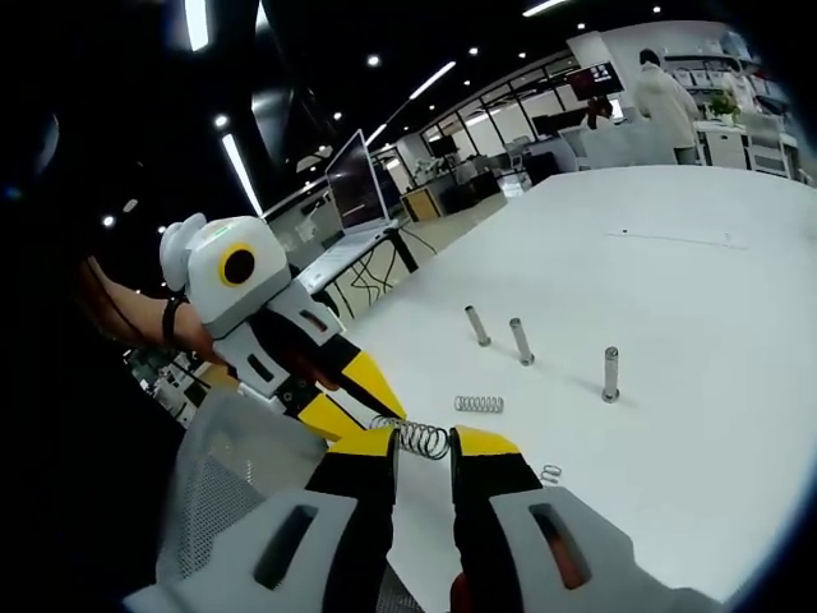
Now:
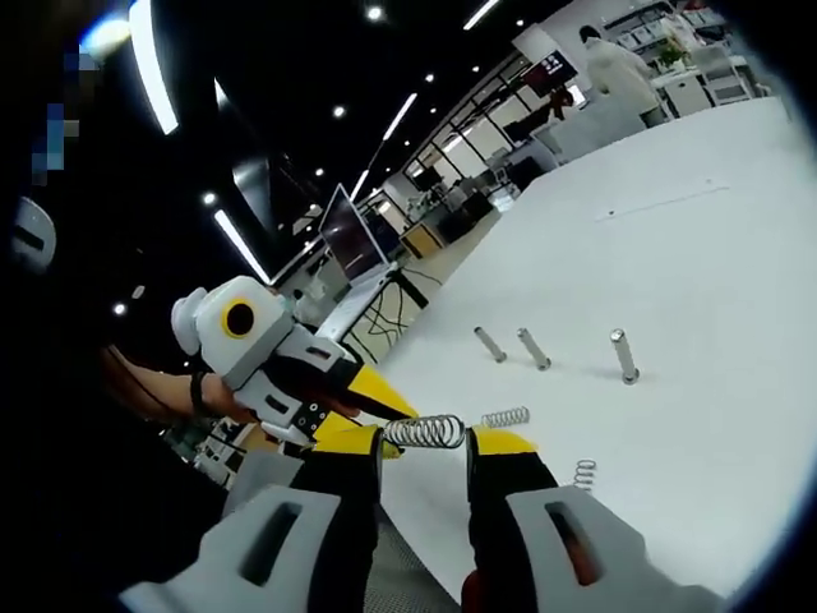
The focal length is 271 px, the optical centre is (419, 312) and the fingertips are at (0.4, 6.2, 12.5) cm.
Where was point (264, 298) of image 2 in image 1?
[269, 247]
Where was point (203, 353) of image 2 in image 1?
[189, 293]
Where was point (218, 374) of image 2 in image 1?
[201, 318]
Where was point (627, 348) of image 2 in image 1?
[616, 367]
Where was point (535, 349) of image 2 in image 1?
[523, 342]
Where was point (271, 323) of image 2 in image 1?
[269, 275]
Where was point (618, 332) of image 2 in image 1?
[612, 351]
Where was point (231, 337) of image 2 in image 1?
[225, 285]
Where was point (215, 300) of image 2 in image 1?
[215, 239]
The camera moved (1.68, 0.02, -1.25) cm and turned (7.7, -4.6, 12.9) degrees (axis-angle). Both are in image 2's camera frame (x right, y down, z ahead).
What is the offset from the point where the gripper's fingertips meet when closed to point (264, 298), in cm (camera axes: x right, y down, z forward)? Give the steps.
Match in image 1: (269, 247)
Lens distortion: too large to triangulate
Depth ≈ 17.7 cm
Right of the camera ≈ -11.4 cm
Down from the camera ≈ -1.1 cm
From the fingertips = (right, down, depth) - fingertips = (-11.4, -1.1, 17.7) - (0.4, 6.2, 12.5) = (-11.8, -7.3, 5.2) cm
Would the fingertips close on that exact spot? no
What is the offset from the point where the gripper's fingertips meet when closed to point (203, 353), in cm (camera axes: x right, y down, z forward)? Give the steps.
Match in image 1: (189, 293)
Lens distortion: too large to triangulate
Depth ≈ 14.4 cm
Right of the camera ≈ -15.1 cm
Down from the camera ≈ 2.9 cm
From the fingertips = (right, down, depth) - fingertips = (-15.1, 2.9, 14.4) - (0.4, 6.2, 12.5) = (-15.5, -3.3, 1.9) cm
Would the fingertips close on that exact spot? no
